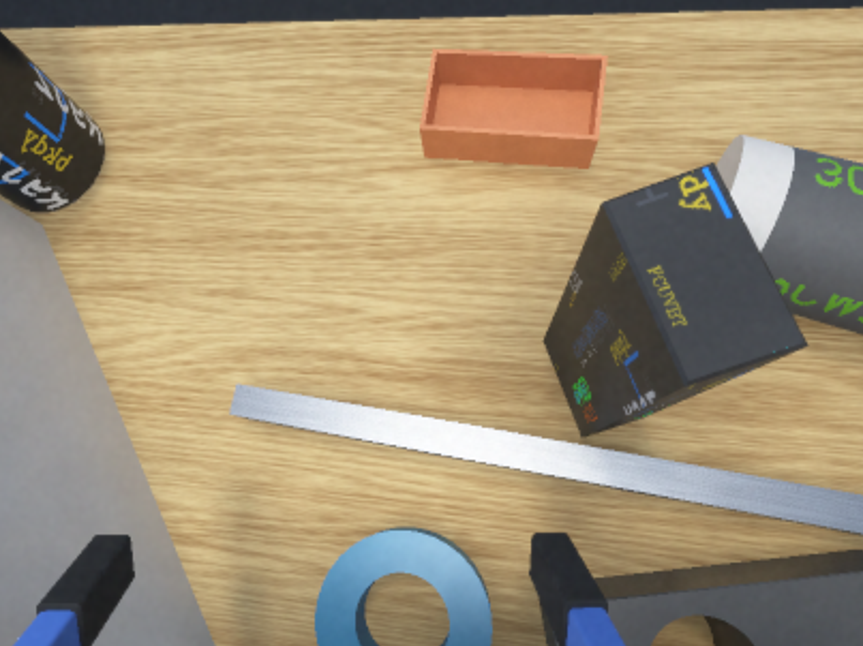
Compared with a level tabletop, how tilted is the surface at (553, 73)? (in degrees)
90°
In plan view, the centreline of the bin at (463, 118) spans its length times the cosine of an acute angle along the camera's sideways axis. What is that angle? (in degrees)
8°
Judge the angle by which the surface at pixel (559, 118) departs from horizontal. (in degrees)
0°
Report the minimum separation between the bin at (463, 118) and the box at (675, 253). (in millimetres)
64 mm
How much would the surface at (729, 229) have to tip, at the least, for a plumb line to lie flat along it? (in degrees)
89°
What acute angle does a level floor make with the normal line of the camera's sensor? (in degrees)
74°
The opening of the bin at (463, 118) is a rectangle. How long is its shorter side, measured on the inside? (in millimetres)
32 mm
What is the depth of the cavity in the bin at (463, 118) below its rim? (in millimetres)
20 mm
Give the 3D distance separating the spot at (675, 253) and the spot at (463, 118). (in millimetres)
167 mm
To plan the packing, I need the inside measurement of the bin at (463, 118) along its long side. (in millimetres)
64 mm
